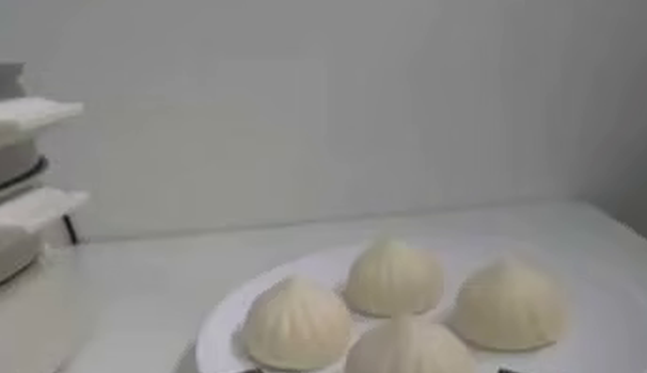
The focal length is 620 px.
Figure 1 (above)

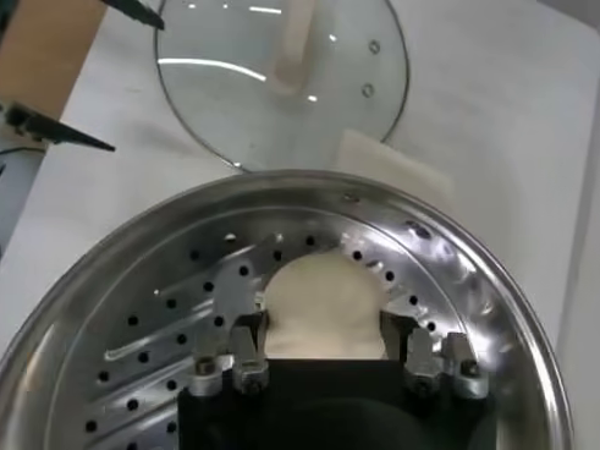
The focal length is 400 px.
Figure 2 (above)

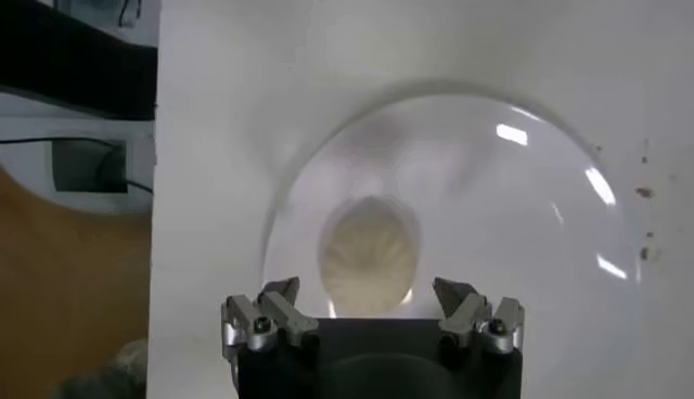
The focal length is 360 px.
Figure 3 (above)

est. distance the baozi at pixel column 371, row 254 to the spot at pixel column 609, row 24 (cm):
30
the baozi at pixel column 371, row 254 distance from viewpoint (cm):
30
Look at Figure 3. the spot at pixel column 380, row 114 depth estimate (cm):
29
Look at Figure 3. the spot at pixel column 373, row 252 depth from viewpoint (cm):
30
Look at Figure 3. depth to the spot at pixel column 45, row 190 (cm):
80
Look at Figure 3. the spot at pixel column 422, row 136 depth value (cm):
30
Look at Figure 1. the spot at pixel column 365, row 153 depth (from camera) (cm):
74
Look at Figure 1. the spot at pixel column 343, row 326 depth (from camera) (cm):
42
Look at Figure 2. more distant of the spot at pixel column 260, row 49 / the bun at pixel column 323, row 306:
spot at pixel column 260, row 49
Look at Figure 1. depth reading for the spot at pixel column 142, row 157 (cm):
74
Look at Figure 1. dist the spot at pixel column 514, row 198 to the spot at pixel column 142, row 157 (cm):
45
